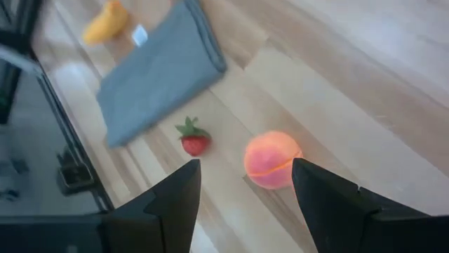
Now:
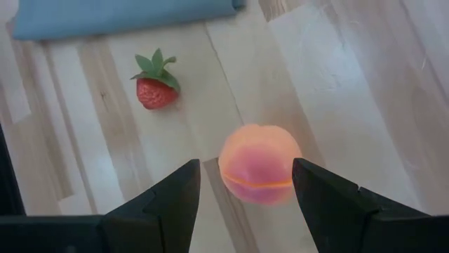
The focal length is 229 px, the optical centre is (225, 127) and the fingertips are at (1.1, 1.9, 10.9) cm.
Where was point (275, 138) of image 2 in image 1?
[274, 138]
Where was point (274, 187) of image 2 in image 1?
[279, 169]
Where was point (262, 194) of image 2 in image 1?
[273, 176]
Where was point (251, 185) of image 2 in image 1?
[264, 173]
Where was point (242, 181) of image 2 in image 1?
[259, 173]
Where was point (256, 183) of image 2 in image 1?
[267, 170]
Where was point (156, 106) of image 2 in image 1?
[198, 152]
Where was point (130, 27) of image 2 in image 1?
[167, 111]
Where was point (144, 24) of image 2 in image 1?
[174, 106]
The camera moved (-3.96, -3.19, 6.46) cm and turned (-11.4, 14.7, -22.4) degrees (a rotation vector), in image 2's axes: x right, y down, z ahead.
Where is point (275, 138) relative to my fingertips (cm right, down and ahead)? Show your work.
Same point in image 1: (274, 138)
Lens distortion: small
Without the rotation = (274, 138) rotated by (11.4, -14.7, 22.4) degrees = (217, 100)
Disparity in x = 217 - 275 = -58 px
Pixels from centre = 217 - 225 = -8 px
Depth = (focal length · move right - pixels from centre · move ahead) / disparity = (229 · (-3.96) - (-8) · 6.46) / (-58) = (-906.84 - (-51.68)) / (-58) = -855.16 / (-58) = 14.7 cm
Right of the camera = (x - centre x) · depth / focal length = (275 - 225) · 14.7 / 229 = 3.2 cm
Down from the camera = (y - centre y) · depth / focal length = (138 - 127) · 14.7 / 229 = 0.7 cm
From the fingertips = (right, down, depth) - fingertips = (3.2, 0.7, 14.7) - (1.1, 1.9, 10.9) = (2.1, -1.2, 3.8) cm
Between the fingers? no
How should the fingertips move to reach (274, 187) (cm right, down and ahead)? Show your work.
Same point in image 1: (279, 169)
Lens distortion: small
Without the rotation = (279, 169) rotated by (11.4, -14.7, 22.4) degrees = (210, 129)
Disparity in x = 210 - 274 = -64 px
Pixels from centre = 210 - 225 = -15 px
Depth = (focal length · move right - pixels from centre · move ahead) / disparity = (229 · (-3.96) - (-15) · 6.46) / (-64) = (-906.84 - (-96.9)) / (-64) = -809.94 / (-64) = 12.7 cm
Right of the camera = (x - centre x) · depth / focal length = (274 - 225) · 12.7 / 229 = 2.7 cm
Down from the camera = (y - centre y) · depth / focal length = (187 - 127) · 12.7 / 229 = 3.3 cm
From the fingertips = (right, down, depth) - fingertips = (2.7, 3.3, 12.7) - (1.1, 1.9, 10.9) = (1.6, 1.4, 1.8) cm
Between the fingers? no
